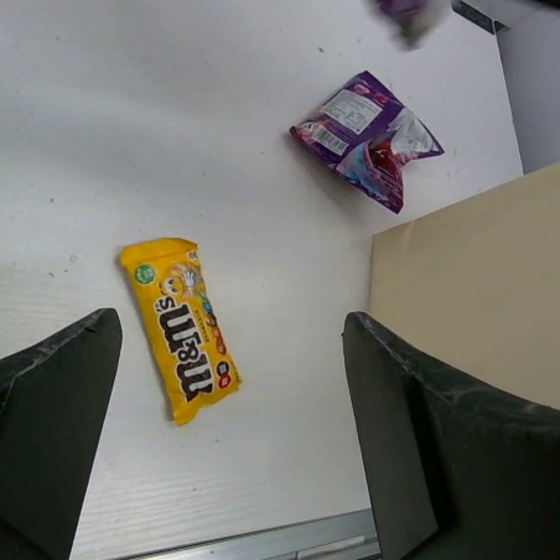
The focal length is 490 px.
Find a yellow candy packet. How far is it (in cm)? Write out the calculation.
Pixel: (200, 373)
Opposite edges: (154, 240), (210, 404)
Apparent size = √((210 − 154)² + (404 − 240)²) = 173 px
Actual size ≈ 13.3 cm
Depth = focal length × actual size ÷ apparent size = 490 × 13.3 ÷ 173 = 37.7 cm
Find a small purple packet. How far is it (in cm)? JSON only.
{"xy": [364, 135], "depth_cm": 49.5}
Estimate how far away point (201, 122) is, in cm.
44.0
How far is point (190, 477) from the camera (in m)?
0.36
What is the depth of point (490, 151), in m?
0.70
